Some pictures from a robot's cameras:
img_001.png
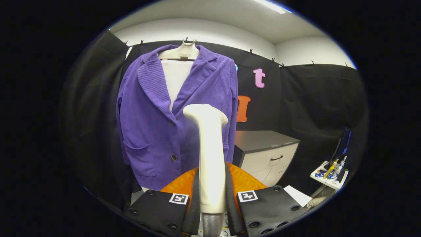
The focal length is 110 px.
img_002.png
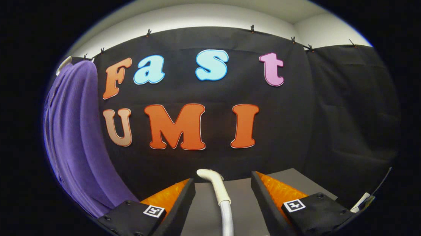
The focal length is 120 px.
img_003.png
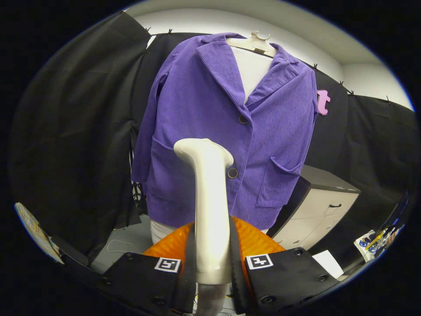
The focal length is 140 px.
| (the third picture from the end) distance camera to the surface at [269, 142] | 552 mm |
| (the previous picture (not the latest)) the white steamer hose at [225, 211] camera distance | 196 mm |
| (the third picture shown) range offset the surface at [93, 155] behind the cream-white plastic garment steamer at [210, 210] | 590 mm |
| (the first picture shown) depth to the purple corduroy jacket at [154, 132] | 295 mm |
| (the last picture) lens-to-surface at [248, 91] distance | 282 mm |
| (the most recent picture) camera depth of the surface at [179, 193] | 308 mm |
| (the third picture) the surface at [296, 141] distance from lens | 313 mm |
